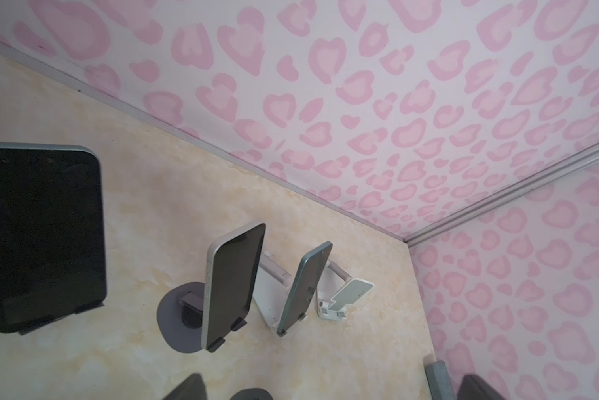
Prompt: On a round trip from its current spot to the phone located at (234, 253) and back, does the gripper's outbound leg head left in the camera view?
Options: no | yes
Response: yes

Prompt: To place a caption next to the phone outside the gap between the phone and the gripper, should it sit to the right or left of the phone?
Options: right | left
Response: left

